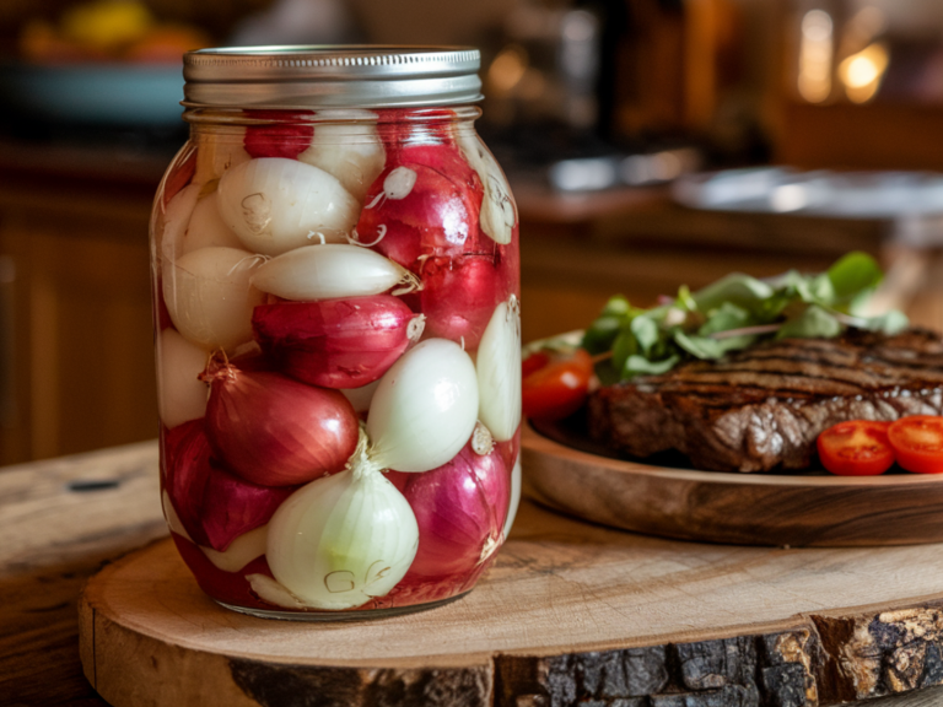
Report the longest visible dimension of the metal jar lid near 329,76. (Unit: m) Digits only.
0.093
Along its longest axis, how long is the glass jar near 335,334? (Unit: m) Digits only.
0.180
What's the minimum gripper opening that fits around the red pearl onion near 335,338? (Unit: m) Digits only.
0.027
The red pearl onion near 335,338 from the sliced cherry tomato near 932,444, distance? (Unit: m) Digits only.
0.233
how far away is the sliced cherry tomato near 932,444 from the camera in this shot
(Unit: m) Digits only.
0.725
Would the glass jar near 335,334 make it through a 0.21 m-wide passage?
Yes.
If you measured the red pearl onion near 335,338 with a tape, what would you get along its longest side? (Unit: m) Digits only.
0.050
